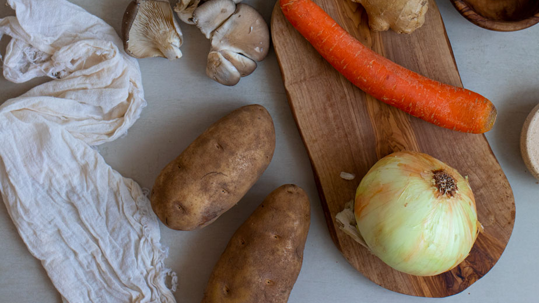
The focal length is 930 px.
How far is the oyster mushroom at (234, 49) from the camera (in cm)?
76.6
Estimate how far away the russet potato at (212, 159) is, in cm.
74.5
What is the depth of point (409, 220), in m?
0.72
